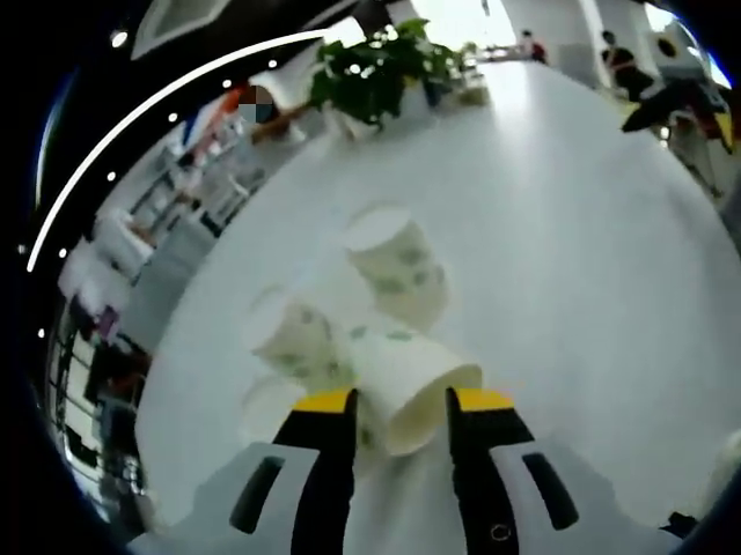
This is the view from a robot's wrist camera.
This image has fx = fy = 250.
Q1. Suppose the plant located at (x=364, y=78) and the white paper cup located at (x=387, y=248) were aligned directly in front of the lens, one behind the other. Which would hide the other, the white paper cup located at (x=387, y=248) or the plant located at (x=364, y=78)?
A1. The white paper cup

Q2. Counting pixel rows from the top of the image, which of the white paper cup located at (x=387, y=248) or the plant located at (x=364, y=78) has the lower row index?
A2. The plant

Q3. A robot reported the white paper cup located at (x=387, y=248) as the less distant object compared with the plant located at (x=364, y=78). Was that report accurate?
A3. Yes

